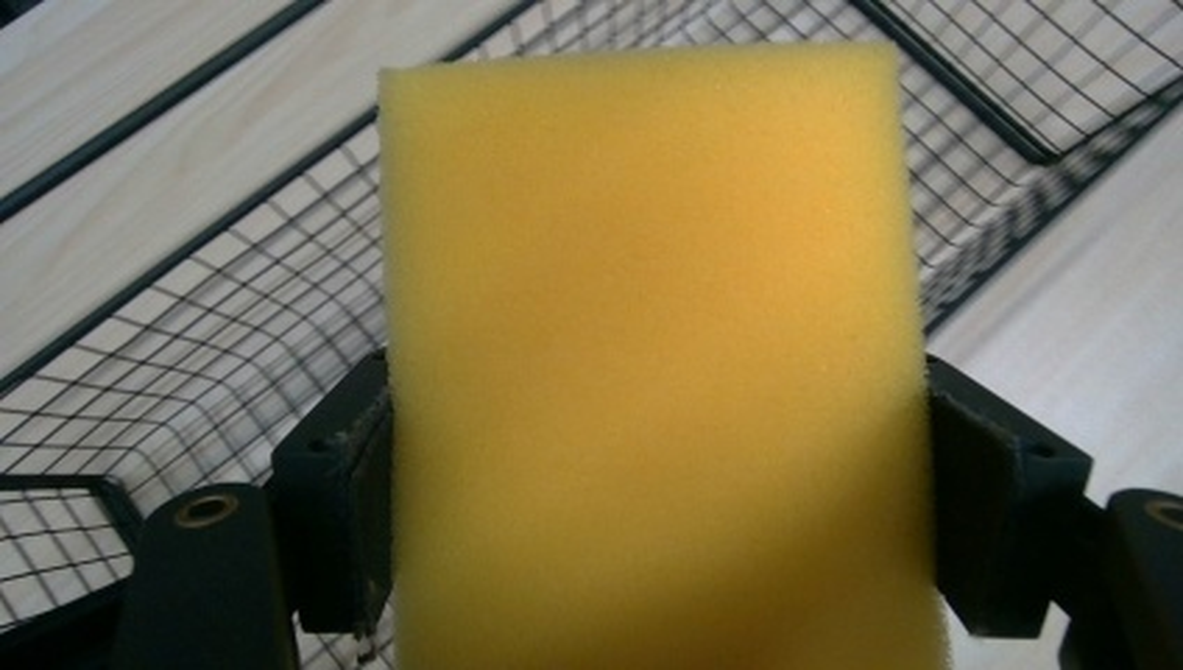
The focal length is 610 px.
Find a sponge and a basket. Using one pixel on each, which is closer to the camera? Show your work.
Sponge: at (662, 495), depth ≈ 7.2 cm
Basket: at (154, 406), depth ≈ 23.1 cm
Depths: 7.2 < 23.1
Closer: sponge
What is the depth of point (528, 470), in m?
0.073
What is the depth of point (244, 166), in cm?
25.2
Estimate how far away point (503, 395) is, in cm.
7.3
